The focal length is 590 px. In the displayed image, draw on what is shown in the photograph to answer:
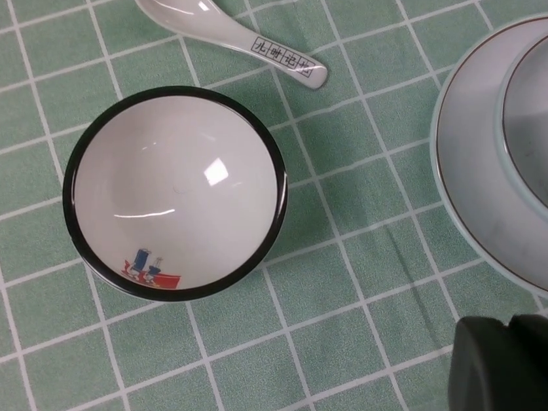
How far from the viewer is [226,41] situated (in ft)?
1.226

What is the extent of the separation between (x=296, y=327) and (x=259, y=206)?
0.253 feet

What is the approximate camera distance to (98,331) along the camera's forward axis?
33.2cm

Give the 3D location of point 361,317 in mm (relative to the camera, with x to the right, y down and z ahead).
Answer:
(50, 65, 339)

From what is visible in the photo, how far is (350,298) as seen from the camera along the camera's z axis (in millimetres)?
341

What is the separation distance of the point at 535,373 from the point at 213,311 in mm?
256

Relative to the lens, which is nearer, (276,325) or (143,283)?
(143,283)

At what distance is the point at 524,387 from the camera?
3.59 inches

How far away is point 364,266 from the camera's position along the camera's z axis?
0.346 meters

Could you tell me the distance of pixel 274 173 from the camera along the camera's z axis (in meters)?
0.304

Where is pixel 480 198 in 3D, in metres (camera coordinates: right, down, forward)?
(0.120, -0.004, 0.345)

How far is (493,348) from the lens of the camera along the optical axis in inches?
3.98

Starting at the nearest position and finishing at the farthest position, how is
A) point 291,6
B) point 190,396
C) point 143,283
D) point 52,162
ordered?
point 143,283
point 190,396
point 52,162
point 291,6

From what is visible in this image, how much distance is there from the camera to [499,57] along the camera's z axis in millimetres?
366

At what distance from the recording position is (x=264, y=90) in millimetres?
372

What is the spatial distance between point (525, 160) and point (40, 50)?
0.303 m

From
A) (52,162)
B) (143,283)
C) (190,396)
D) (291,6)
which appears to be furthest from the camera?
(291,6)

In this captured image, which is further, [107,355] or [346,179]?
[346,179]

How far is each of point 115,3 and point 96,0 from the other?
0.040ft

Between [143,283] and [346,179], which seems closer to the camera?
[143,283]

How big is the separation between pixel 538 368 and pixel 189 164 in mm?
255

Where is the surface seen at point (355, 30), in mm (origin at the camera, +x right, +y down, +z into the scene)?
(52, -113, 383)

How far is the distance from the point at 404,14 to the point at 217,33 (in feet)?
0.400
